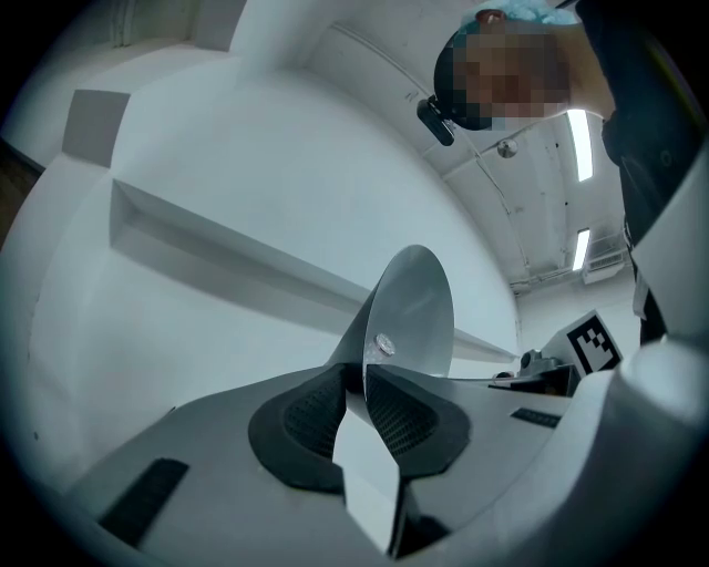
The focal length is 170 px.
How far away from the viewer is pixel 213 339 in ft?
1.281

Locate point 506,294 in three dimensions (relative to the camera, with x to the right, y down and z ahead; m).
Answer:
(2.694, 0.188, 2.370)

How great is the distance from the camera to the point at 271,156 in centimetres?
45.5

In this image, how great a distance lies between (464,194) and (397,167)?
4.140 feet

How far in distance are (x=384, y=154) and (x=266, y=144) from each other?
765mm

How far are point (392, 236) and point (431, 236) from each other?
0.396m

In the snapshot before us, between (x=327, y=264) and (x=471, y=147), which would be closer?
(x=327, y=264)

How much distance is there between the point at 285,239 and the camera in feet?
1.414

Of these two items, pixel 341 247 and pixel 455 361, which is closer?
pixel 341 247

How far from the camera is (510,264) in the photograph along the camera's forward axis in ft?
8.120

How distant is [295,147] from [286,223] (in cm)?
36.1

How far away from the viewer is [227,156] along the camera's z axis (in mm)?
365

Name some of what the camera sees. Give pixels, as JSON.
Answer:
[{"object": "shade", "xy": [412, 316]}]

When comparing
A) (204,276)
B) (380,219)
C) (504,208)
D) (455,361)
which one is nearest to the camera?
(204,276)

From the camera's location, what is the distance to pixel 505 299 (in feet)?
7.097

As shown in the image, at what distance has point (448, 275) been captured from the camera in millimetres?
969

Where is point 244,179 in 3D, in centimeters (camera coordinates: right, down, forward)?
(-32.3, -30.3, 38.9)

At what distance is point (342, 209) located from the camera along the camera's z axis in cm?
58.0
